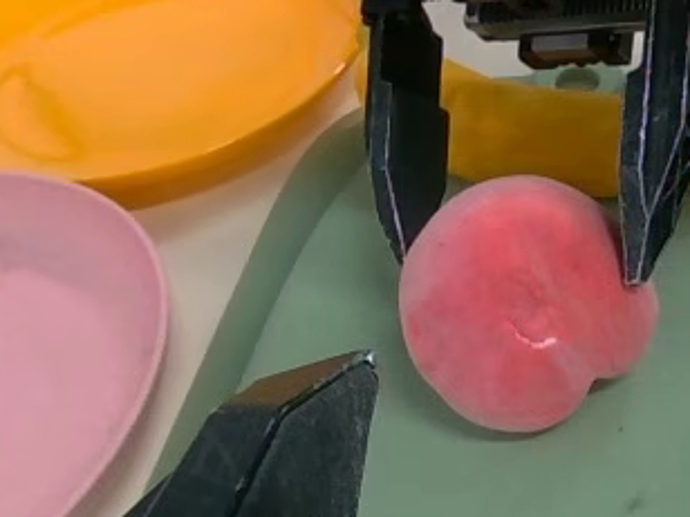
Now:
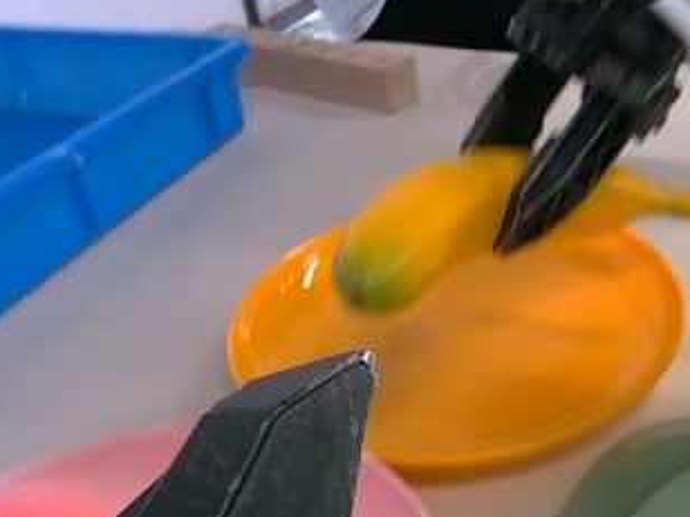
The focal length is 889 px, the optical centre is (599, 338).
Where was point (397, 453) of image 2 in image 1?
[103, 169]
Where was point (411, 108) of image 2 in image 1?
out of view
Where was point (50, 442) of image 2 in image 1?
out of view
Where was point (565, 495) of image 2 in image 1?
[281, 183]
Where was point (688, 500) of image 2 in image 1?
hidden
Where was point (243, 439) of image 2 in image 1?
on the gripper
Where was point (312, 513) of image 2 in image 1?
on the gripper
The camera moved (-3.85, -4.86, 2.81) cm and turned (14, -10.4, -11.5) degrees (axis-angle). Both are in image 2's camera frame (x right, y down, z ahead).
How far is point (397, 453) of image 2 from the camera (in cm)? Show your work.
Match in image 1: (103, 169)
Lens distortion: too large to triangulate
Estimated depth ≈ 32.2 cm
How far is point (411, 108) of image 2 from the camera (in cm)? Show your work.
Match in image 1: out of view, so can't triangulate
Estimated depth ≈ 65.6 cm
